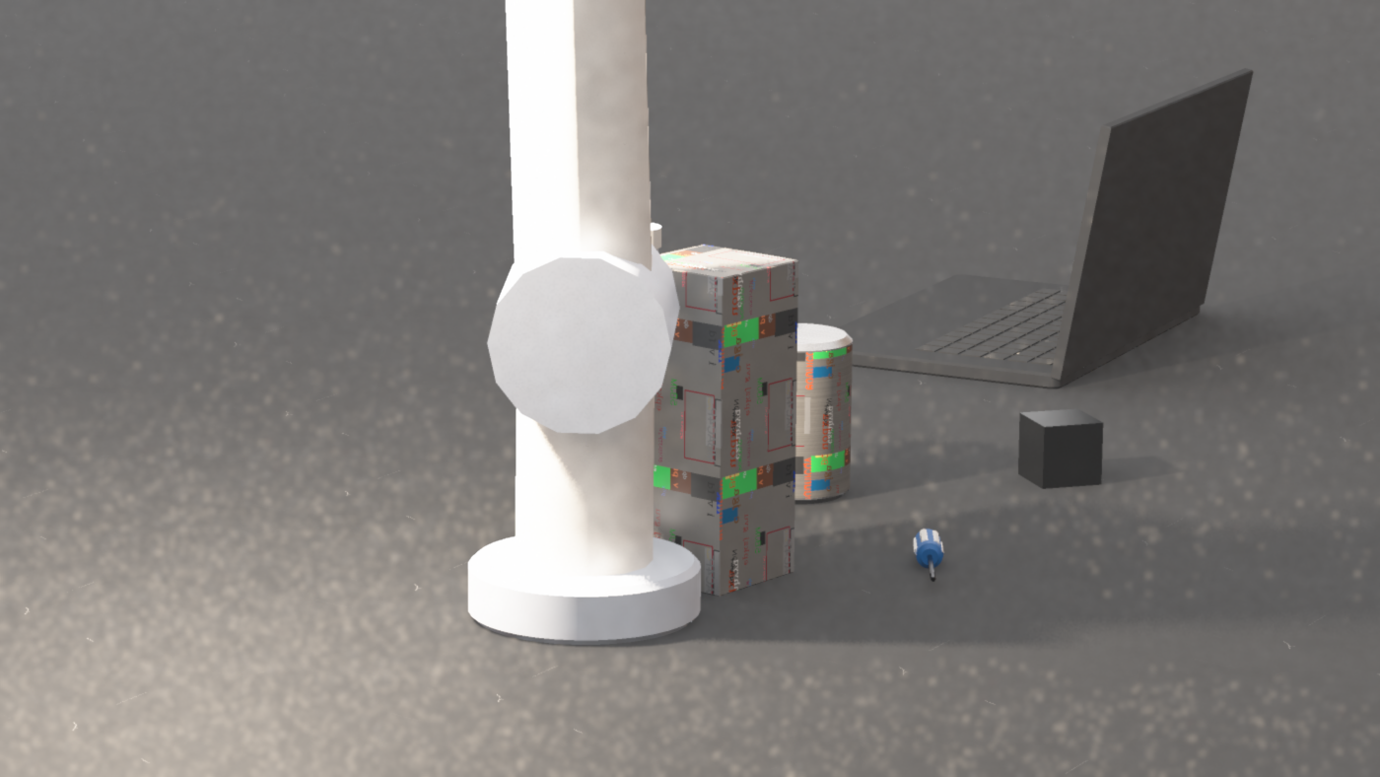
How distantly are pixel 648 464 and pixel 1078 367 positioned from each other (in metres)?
0.747

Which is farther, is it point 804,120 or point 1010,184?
point 804,120

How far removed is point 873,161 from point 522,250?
5.484 ft

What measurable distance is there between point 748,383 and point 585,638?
207mm

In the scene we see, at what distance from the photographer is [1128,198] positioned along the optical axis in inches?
129.15

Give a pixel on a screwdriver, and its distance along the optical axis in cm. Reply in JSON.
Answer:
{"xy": [929, 550], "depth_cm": 275.3}

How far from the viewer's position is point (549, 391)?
2.561m

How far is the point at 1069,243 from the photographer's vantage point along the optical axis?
12.548 ft

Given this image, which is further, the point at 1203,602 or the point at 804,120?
the point at 804,120

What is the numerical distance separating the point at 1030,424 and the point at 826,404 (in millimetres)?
161

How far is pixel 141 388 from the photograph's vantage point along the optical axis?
323.8cm

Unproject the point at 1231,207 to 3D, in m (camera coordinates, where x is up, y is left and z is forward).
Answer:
(0.166, -0.498, 3.999)

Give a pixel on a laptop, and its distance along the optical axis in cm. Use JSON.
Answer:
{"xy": [1115, 265], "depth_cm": 329.8}

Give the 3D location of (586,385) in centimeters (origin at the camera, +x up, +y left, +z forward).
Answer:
(0.2, 6.1, 255.9)

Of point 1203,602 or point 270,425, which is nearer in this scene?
point 1203,602

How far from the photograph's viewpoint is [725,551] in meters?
2.690

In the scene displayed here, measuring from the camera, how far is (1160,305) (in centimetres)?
343.0

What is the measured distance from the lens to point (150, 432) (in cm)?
310.1

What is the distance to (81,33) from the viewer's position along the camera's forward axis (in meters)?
5.006
